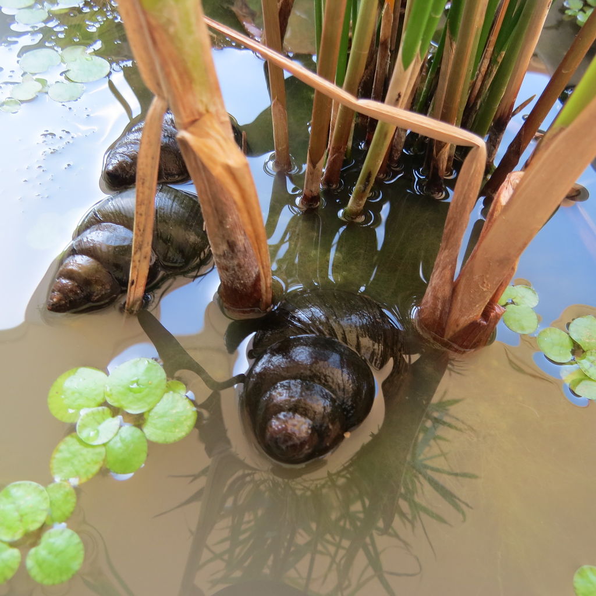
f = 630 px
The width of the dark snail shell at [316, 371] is 3.9 centimetres.
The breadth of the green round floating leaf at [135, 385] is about 1.4 centimetres.
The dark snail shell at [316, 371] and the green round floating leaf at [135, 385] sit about 3.9 centimetres from each other.
